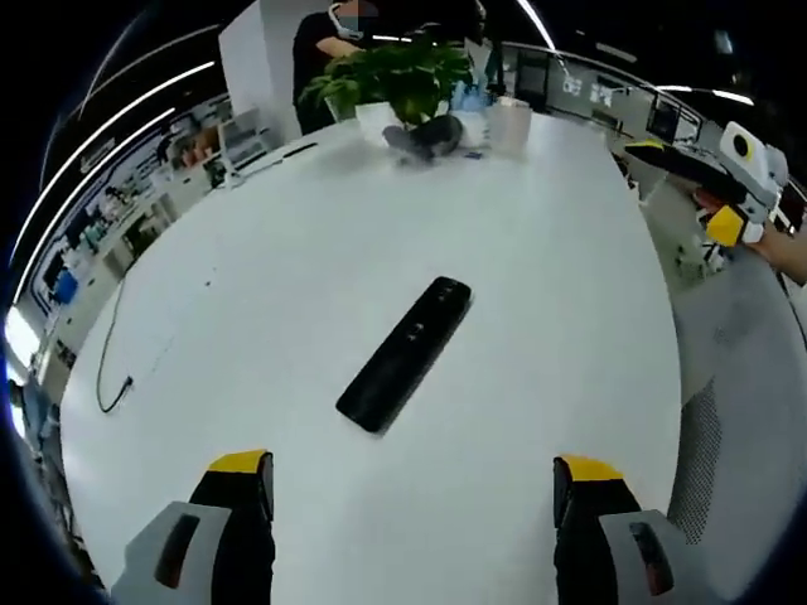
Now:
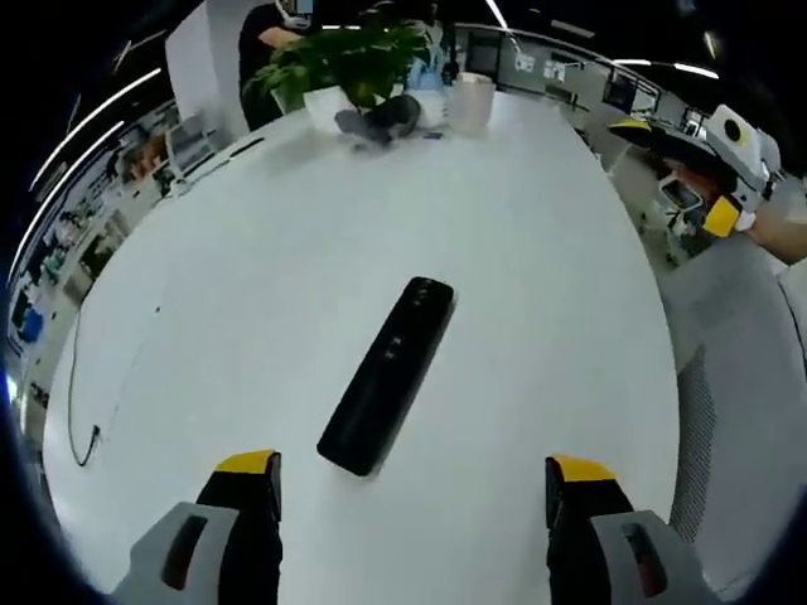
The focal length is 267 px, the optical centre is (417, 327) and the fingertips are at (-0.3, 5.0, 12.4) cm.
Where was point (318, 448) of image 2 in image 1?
[337, 404]
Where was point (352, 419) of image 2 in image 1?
[370, 383]
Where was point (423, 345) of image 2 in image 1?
[438, 334]
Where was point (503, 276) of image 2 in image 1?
[520, 284]
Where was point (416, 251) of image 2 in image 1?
[445, 256]
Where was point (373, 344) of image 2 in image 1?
[397, 326]
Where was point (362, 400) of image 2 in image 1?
[381, 369]
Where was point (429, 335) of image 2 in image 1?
[445, 326]
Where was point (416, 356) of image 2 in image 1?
[431, 341]
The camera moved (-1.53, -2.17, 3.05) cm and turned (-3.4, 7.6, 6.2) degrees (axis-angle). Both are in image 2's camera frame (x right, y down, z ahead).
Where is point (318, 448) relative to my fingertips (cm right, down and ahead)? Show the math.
Same point in image 1: (337, 404)
Lens distortion: too large to triangulate
Estimated depth ~ 14.6 cm
Right of the camera ~ -6.2 cm
Down from the camera ~ 7.5 cm
Offset = (right, down, depth) - fingertips = (-6.2, 7.5, 14.6) - (-0.3, 5.0, 12.4) = (-5.9, 2.5, 2.2) cm
If I closed now, would that point be between the fingertips? no
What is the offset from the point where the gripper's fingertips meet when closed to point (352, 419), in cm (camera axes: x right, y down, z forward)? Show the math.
Same point in image 1: (370, 383)
Lens distortion: too large to triangulate
Estimated depth ~ 15.6 cm
Right of the camera ~ -4.0 cm
Down from the camera ~ 5.7 cm
Offset = (right, down, depth) - fingertips = (-4.0, 5.7, 15.6) - (-0.3, 5.0, 12.4) = (-3.7, 0.7, 3.2) cm
If I closed now, would that point be between the fingertips? no
